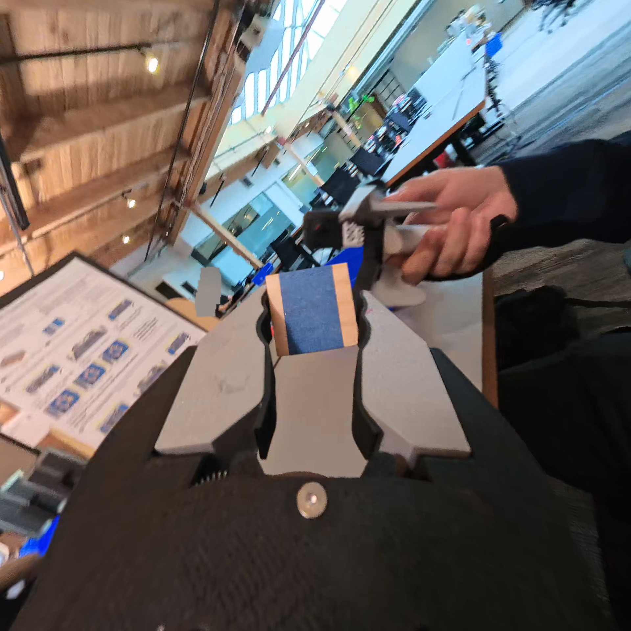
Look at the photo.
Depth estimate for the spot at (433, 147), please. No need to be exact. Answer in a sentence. It's roughly 155 cm from the lens.
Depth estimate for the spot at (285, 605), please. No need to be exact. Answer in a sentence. It's roughly 4 cm from the lens.
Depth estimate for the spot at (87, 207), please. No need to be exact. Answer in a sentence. It's roughly 380 cm from the lens.
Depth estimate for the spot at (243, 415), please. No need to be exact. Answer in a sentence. It's roughly 7 cm from the lens.
